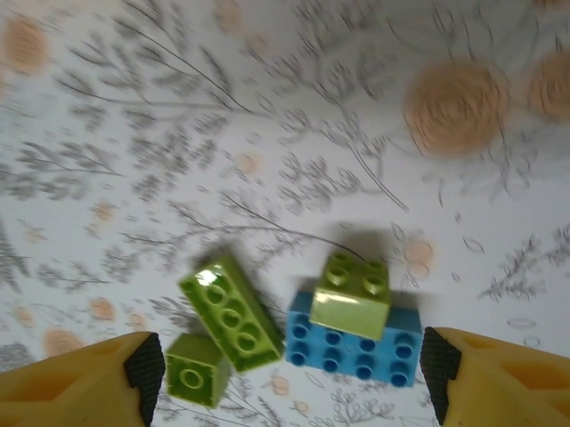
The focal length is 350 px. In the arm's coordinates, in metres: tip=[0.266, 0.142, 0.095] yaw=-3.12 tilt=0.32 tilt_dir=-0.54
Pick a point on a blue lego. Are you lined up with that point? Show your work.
Blue lego: pixel (388, 359)
Where the gripper would land: (335, 239)
Offset right in the image ≈ 0.028 m
Offset up in the image ≈ -0.052 m
Image right, in the arm's axes = (cos(yaw), sin(yaw)) = (cos(-3.12), sin(-3.12)) = (-1.000, -0.022)
Image up, in the arm's axes = (-sin(yaw), cos(yaw)) = (0.022, -1.000)
Move = offset right × image right + offset up × image up = 0.028 × (-1.000, -0.022) + (-0.052) × (0.022, -1.000) = (-0.029, 0.051) m
Target = tip + move = (0.266, 0.142) + (-0.029, 0.051) = (0.237, 0.193) m
Length of the move = √((-0.029)² + 0.051²) = 0.059 m
Lined up (within 0.02 m)? 0.059 ≥ 0.02, so no
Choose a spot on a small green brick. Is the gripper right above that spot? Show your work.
Small green brick: pixel (351, 302)
Where the gripper would land: (335, 239)
Offset right in the image ≈ 0.011 m
Offset up in the image ≈ -0.016 m
Image right, in the arm's axes = (cos(yaw), sin(yaw)) = (cos(-3.12), sin(-3.12)) = (-1.000, -0.022)
Image up, in the arm's axes = (-sin(yaw), cos(yaw)) = (0.022, -1.000)
Move = offset right × image right + offset up × image up = 0.011 × (-1.000, -0.022) + (-0.016) × (0.022, -1.000) = (-0.011, 0.016) m
Target = tip + move = (0.266, 0.142) + (-0.011, 0.016) = (0.255, 0.158) m
Length of the move = √((-0.011)² + 0.016²) = 0.019 m
Lined up (within 0.02 m)? 0.019 < 0.02, so yes
